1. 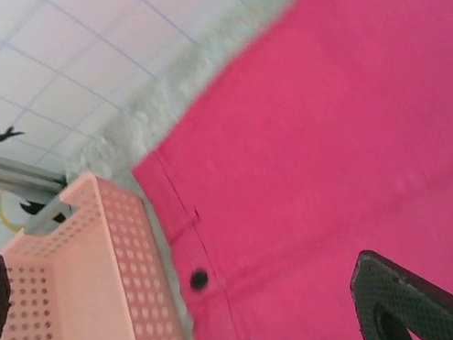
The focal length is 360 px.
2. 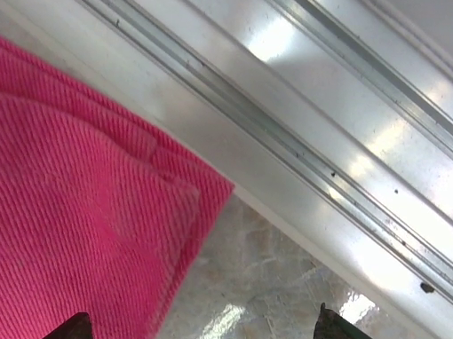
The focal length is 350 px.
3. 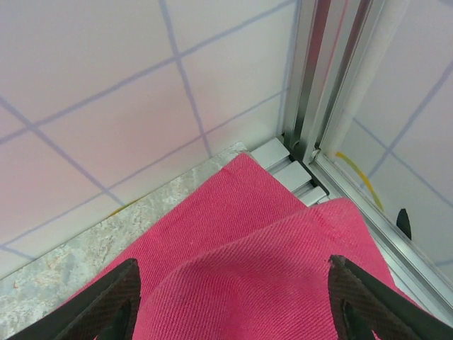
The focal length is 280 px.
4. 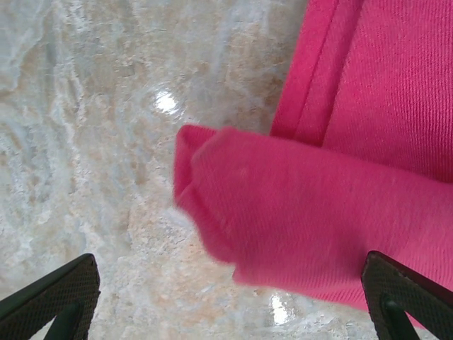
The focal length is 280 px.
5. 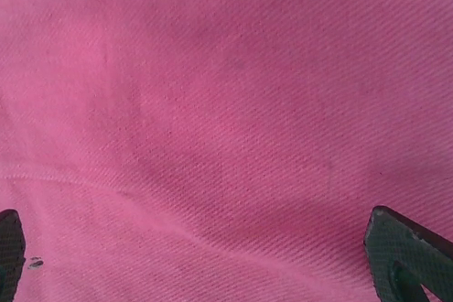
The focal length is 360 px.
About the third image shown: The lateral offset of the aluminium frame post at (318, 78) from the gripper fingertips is 5.8 cm to the right.
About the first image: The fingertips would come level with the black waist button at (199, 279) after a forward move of 19.5 cm.
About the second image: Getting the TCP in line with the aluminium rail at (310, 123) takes 2.9 cm to the right and 5.1 cm up.
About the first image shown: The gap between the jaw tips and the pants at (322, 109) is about 29.1 cm.
